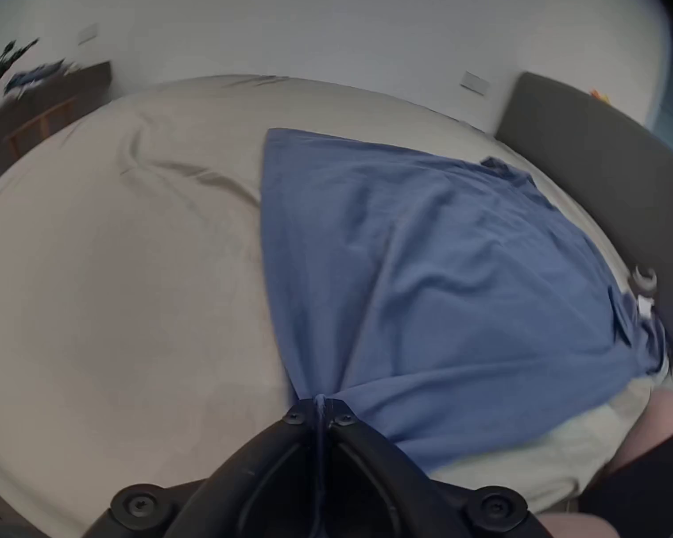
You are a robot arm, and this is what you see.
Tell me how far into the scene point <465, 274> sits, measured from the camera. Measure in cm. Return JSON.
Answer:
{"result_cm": 20.4}
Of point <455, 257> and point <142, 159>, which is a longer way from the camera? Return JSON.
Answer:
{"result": "point <142, 159>"}
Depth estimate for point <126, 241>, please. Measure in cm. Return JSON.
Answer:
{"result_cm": 15.8}
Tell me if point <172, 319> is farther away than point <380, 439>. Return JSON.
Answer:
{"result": true}
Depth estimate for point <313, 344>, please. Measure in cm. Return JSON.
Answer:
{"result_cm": 13.9}
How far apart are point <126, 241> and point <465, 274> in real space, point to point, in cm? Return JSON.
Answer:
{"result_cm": 28.9}
